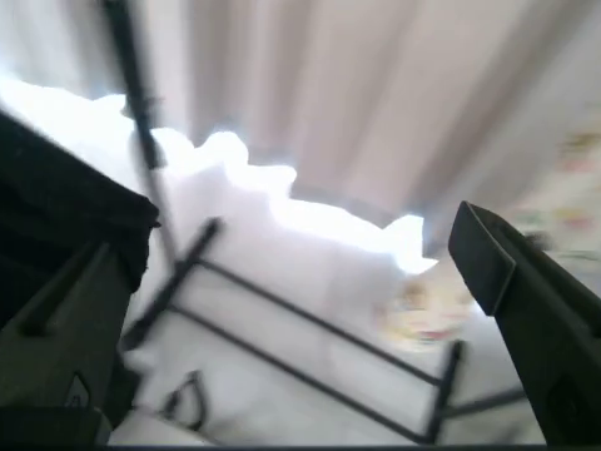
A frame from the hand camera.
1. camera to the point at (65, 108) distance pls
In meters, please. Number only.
1.204
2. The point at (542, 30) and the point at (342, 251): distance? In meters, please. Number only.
0.672
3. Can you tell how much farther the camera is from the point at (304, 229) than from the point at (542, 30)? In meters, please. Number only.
0.463
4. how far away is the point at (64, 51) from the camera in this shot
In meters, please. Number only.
1.175
